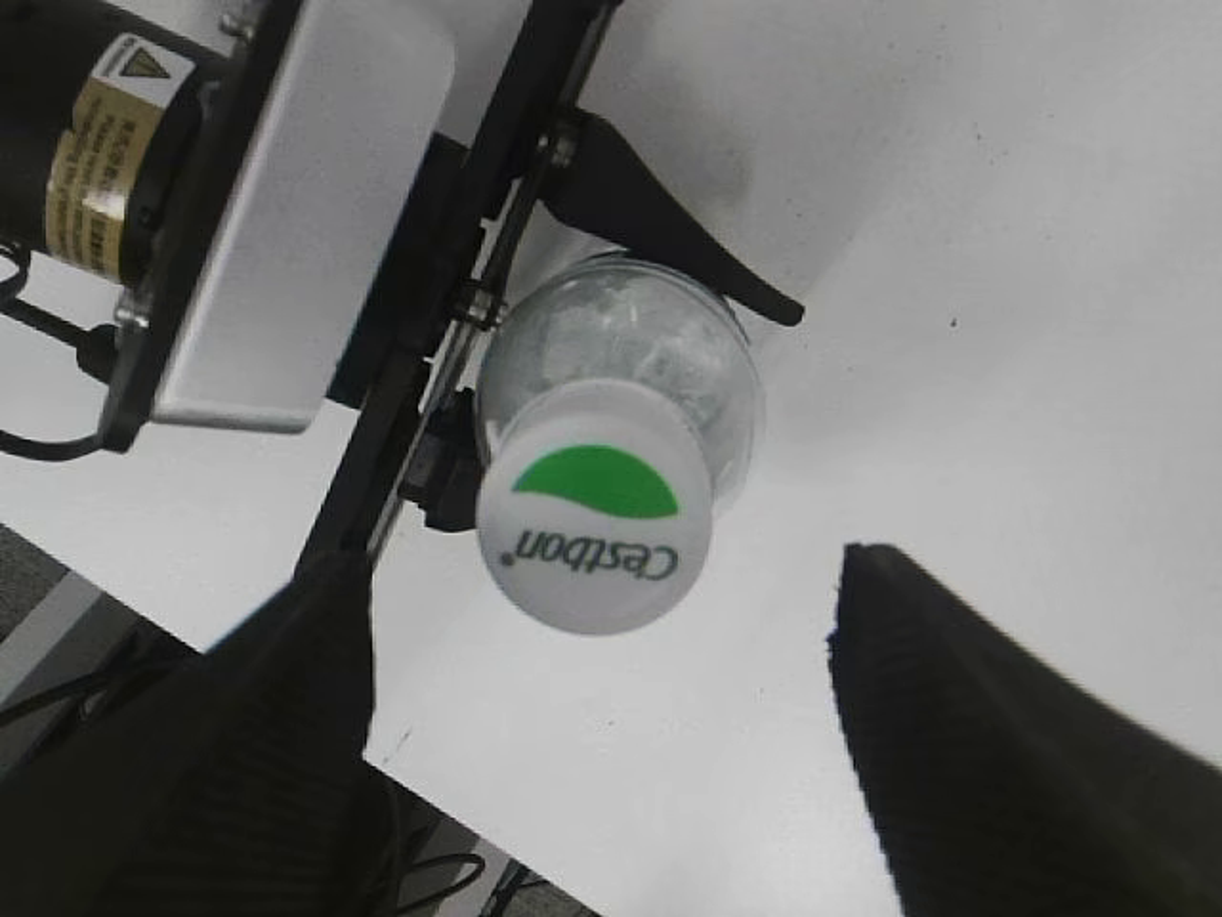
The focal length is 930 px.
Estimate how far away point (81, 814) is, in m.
0.07
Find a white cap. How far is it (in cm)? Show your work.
Pixel: (596, 497)
Edges: (594, 381), (594, 633)
Size in pixels = 633 - 381 = 252 px
True size ≈ 3.4 cm
Depth = focal length * true size / size in pixels = 930 * 3.4 / 252 = 12.5 cm
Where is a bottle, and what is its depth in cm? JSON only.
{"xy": [621, 396], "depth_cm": 12.8}
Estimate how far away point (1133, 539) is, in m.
0.29
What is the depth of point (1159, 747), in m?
0.08
